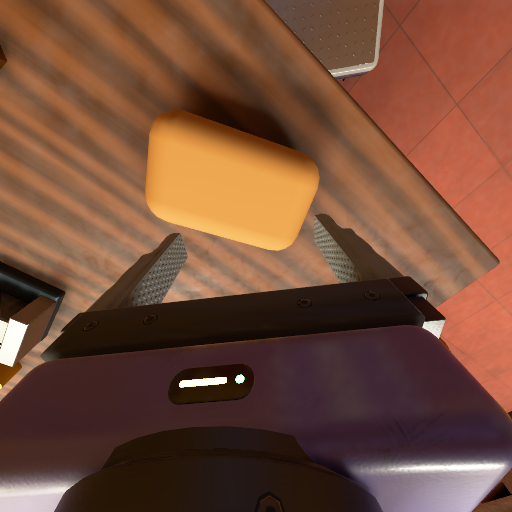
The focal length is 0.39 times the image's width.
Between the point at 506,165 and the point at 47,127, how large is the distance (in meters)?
1.748

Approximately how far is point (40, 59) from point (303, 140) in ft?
1.160

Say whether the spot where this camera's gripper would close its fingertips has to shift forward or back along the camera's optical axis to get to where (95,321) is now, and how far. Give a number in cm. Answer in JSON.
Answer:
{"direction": "back", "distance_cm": 11.0}

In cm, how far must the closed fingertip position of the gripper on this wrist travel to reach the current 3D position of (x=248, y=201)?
10.0

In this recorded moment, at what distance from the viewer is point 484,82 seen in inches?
36.63

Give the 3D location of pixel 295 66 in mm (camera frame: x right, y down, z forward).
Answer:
(51, -244, 280)

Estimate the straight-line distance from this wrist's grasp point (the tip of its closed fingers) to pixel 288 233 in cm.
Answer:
12.1

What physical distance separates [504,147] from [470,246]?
45.01 inches

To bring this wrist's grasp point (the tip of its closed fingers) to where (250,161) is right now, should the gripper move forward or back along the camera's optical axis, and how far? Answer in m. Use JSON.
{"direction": "forward", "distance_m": 0.066}

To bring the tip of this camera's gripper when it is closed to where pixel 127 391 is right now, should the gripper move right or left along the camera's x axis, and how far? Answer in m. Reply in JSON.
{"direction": "left", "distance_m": 0.023}

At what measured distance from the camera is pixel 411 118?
3.247ft

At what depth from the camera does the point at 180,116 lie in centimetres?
24.2

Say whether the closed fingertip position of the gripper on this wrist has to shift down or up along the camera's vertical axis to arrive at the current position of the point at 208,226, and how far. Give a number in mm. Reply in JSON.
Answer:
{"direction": "up", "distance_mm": 23}

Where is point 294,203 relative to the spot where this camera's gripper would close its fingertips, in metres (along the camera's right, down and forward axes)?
(0.055, -0.050, 0.089)

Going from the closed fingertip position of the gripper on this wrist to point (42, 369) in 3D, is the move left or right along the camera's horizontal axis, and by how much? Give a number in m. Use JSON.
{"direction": "left", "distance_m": 0.051}

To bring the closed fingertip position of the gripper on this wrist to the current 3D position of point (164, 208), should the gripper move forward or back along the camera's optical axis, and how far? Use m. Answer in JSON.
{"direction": "forward", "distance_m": 0.091}

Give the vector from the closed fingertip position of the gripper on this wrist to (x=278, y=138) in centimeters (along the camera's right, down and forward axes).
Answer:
(3.9, -15.5, 13.3)

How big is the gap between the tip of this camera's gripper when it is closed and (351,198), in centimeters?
25.3

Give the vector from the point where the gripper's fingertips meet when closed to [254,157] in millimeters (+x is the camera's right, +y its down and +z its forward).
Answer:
(5, -97, 65)

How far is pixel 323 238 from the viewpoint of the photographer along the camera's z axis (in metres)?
0.154
